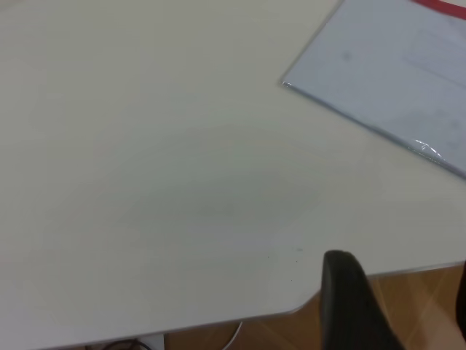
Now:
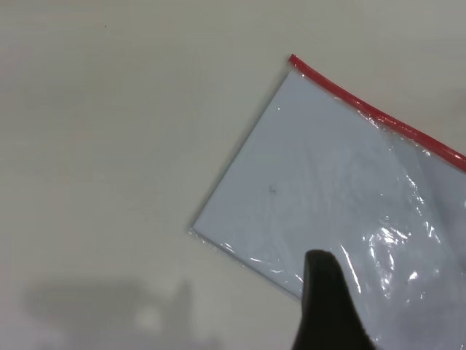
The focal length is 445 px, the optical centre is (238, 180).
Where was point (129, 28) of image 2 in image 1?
out of view
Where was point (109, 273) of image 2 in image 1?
[216, 100]
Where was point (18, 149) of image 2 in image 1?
[161, 25]
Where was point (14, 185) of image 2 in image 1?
[157, 45]
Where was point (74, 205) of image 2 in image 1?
[195, 58]
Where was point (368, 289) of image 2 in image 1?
[432, 127]
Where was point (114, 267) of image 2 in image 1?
[220, 96]
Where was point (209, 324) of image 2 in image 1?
[289, 139]
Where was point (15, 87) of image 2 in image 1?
out of view
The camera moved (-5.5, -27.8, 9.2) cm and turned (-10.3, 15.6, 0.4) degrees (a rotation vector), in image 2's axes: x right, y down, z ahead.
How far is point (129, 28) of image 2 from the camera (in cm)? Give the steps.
In image 1: out of view, so can't triangulate
Estimated depth ≈ 47.3 cm
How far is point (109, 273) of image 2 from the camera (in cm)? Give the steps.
In image 1: (216, 100)
Lens distortion: small
Corrected for the turn = (216, 100) rotated by (10.3, -15.6, -0.4) degrees = (84, 7)
Parallax in y = 7 - 273 = -266 px
Pixels from centre = 7 - 180 = -173 px
Depth = (focal length · move down - pixels from centre · move ahead) / parallax = (445 · (-27.8) - (-173) · 9.2) / (-266) = (-12371 - (-1591.6)) / (-266) = -10779.4 / (-266) = 40.5 cm
